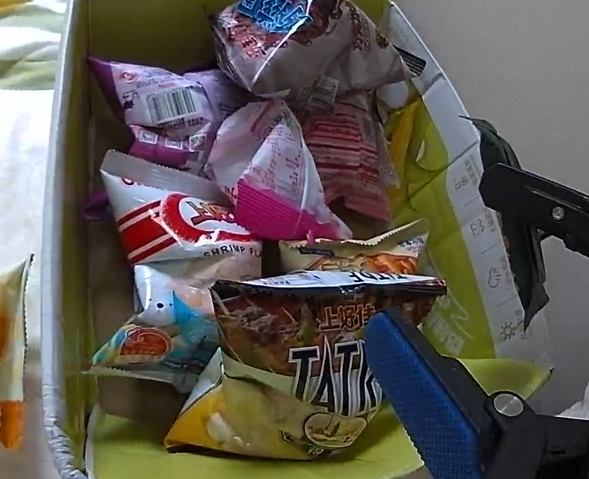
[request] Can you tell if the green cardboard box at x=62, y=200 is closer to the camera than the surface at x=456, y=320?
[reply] yes
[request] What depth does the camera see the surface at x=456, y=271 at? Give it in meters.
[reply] The camera is 0.296 meters from the surface at x=456, y=271.
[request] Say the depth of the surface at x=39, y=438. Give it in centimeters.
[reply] The camera is 21.0 centimeters from the surface at x=39, y=438.
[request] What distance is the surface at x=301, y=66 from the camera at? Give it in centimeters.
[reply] It's about 24.0 centimeters away.
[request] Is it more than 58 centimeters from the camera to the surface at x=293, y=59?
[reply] no
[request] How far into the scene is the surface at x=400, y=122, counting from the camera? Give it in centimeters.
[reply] It's 34.4 centimeters away.
